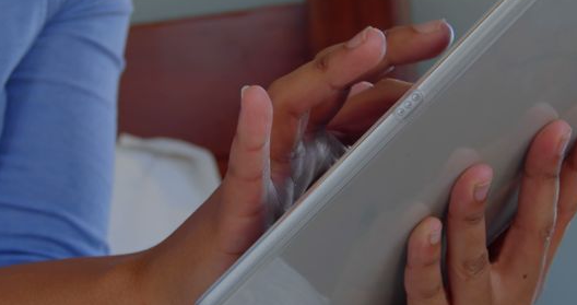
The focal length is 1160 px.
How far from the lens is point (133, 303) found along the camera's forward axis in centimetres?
59

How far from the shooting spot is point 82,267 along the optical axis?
0.62 m

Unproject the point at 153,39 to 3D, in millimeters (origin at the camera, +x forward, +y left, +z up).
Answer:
(1990, 229, 191)

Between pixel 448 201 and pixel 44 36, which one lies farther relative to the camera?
pixel 44 36

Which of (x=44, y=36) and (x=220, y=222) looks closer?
(x=220, y=222)

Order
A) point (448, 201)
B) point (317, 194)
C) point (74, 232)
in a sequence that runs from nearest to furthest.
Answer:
1. point (317, 194)
2. point (448, 201)
3. point (74, 232)

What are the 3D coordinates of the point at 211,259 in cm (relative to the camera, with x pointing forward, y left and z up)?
(57, 4, -5)

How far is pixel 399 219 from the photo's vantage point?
0.58 m

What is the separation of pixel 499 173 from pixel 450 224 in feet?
0.15

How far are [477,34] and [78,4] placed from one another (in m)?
0.61

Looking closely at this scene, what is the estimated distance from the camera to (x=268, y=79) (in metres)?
1.90

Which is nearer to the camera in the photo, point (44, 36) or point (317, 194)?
point (317, 194)

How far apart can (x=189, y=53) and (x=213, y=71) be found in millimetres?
58

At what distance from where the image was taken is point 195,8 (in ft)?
6.84

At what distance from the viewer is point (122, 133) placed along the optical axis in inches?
77.5

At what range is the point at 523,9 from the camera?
1.72ft

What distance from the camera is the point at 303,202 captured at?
20.1 inches

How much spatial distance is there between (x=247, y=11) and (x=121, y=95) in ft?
0.85

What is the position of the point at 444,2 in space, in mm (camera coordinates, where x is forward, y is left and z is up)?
(1943, -261, 251)

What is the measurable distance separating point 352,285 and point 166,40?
56.2 inches

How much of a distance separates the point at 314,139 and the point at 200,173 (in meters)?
1.14

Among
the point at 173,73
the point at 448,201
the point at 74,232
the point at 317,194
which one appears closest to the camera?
the point at 317,194

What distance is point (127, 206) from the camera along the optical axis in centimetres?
170
